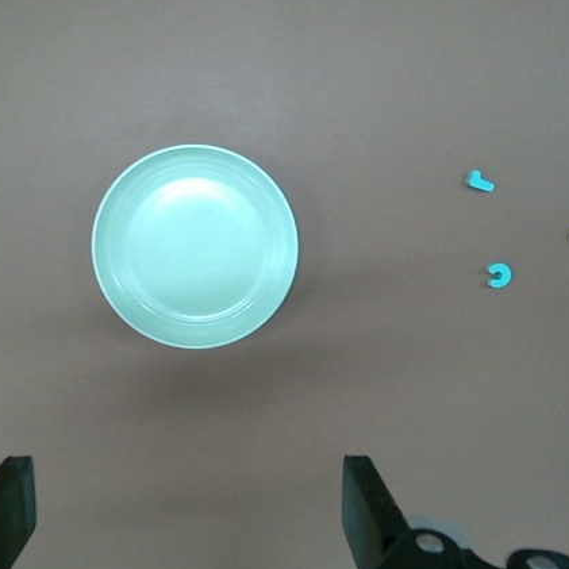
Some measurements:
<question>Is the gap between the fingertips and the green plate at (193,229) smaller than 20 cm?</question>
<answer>No.</answer>
